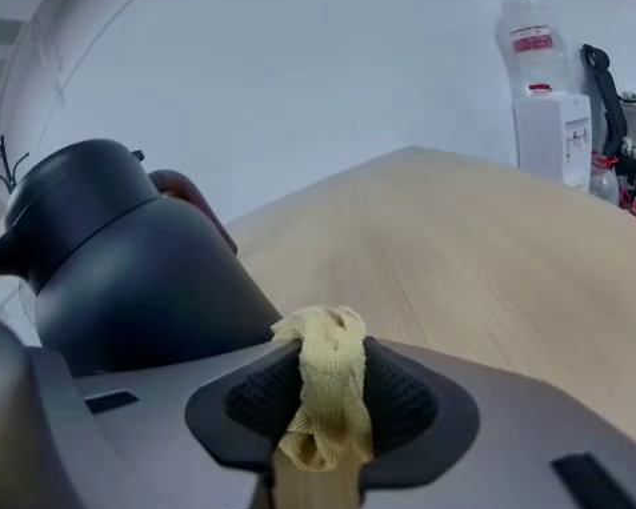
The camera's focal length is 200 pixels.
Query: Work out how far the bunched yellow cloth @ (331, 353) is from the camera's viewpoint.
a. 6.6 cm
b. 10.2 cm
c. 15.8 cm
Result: b
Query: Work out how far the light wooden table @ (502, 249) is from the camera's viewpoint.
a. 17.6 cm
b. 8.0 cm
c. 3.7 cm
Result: a
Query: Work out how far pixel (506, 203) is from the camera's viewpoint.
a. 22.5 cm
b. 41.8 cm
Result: a
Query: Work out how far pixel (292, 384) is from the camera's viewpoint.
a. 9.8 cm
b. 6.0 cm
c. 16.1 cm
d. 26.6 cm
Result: a
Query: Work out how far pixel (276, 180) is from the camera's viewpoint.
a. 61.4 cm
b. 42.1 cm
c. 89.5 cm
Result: c
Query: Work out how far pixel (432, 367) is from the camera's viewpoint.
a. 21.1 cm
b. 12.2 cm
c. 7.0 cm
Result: c
